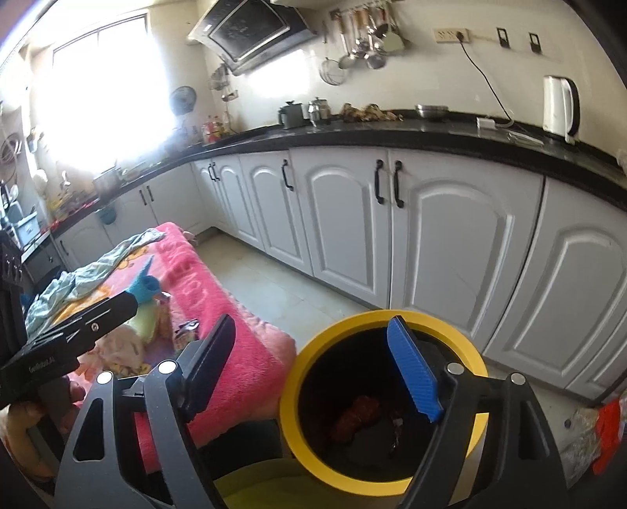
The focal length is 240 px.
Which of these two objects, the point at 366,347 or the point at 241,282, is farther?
the point at 241,282

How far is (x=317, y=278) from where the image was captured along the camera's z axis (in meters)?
1.204

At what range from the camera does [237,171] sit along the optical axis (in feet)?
3.852

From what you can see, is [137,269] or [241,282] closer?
[137,269]

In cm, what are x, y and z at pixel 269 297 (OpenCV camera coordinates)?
(-22.2, 21.2, 123.0)

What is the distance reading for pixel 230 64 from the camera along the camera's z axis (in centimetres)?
136.6

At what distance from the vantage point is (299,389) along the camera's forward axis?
28.4cm

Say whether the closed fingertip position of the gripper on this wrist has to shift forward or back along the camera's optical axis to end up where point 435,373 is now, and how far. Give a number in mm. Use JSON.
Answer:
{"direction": "back", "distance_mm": 53}

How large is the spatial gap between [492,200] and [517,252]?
0.140 metres

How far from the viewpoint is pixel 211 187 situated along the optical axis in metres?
1.547

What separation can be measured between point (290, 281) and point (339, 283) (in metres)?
0.364

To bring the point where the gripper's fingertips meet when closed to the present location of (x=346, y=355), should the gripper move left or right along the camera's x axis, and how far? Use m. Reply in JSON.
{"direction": "right", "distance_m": 0.056}

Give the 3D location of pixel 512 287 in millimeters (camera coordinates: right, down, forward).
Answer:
(513, 78, 449)

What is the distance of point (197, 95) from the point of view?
182.7 cm

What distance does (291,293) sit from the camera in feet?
4.003

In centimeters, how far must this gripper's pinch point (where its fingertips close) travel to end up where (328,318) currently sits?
95.0

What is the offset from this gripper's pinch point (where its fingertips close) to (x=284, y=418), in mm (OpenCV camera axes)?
(-34, 159, 113)

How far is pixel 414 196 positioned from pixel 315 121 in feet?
2.355

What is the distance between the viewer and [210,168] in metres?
1.397

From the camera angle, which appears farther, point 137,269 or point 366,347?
point 137,269

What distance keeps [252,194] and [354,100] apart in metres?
0.742

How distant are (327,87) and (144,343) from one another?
142.8 centimetres

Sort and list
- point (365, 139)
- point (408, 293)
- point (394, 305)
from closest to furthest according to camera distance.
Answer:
point (365, 139) < point (408, 293) < point (394, 305)

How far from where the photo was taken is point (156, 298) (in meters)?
0.321

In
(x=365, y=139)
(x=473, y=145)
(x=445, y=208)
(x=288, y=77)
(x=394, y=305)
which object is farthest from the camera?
(x=288, y=77)

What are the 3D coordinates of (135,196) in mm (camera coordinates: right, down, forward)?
(-1301, -450, 1385)

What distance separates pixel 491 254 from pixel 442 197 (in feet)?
0.620
